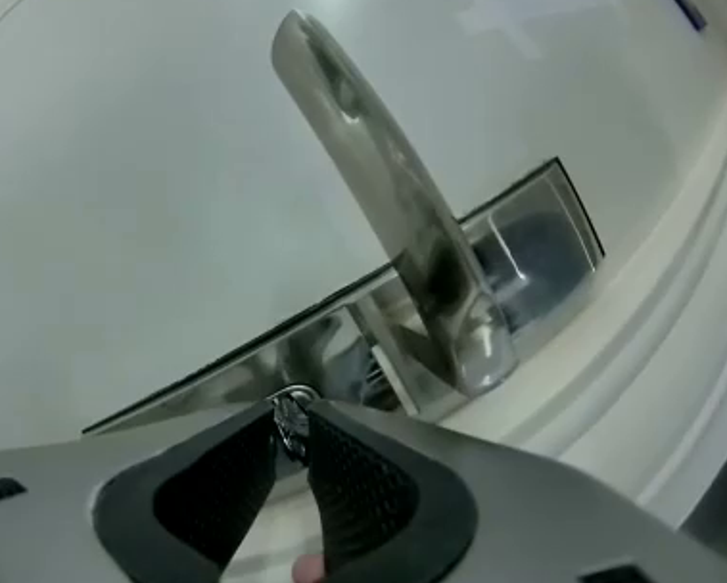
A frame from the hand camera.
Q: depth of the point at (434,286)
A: 7.9 centimetres
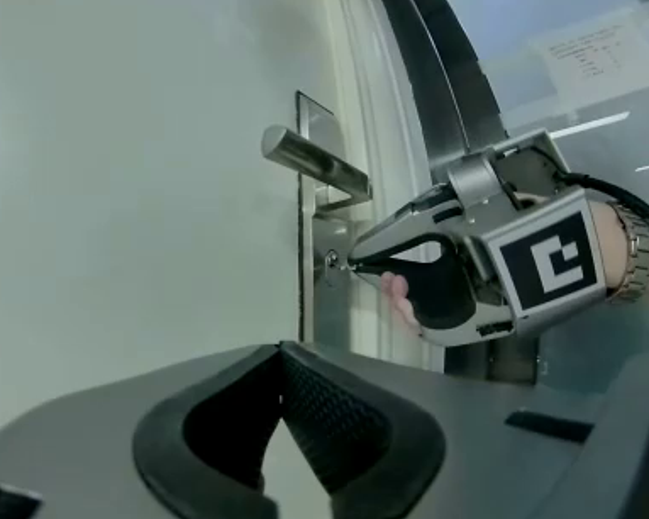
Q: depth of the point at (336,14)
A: 33.3 centimetres
